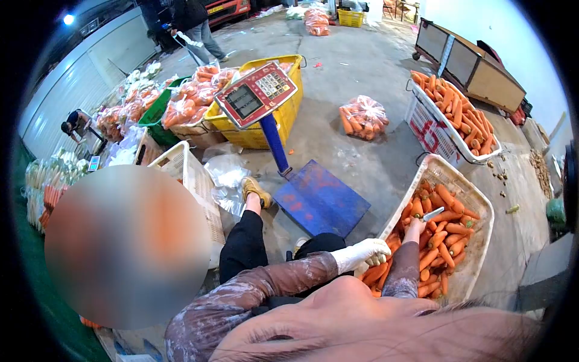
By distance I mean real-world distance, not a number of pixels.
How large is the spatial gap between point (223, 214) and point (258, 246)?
1.299 feet

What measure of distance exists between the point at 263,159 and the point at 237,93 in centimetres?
70.7

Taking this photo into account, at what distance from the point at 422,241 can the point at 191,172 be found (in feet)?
3.63

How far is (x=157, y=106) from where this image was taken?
4.278 ft

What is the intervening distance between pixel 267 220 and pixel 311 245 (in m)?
0.50

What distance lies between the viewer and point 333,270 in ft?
1.29

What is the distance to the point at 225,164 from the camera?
1071 millimetres

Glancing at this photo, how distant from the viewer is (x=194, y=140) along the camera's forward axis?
1189 mm

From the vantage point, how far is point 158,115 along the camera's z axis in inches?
54.00

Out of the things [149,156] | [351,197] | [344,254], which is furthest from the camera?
[149,156]

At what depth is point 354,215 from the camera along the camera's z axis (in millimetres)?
844

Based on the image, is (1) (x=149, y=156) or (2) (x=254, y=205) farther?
(1) (x=149, y=156)

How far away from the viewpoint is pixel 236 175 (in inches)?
41.39

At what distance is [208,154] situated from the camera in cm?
112.3

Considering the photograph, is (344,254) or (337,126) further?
(337,126)

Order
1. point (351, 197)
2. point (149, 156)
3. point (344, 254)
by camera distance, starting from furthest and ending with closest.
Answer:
1. point (149, 156)
2. point (351, 197)
3. point (344, 254)

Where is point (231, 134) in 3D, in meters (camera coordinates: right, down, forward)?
(-0.373, -0.307, 1.010)

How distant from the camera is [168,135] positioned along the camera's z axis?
4.146 feet

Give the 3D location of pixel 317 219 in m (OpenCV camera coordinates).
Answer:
(0.099, 0.151, 0.851)

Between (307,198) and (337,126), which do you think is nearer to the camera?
(307,198)

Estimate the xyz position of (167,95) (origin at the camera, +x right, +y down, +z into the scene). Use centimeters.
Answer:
(-126.4, -90.2, 134.2)

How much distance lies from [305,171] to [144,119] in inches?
63.04

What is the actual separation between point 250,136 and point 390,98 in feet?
3.77
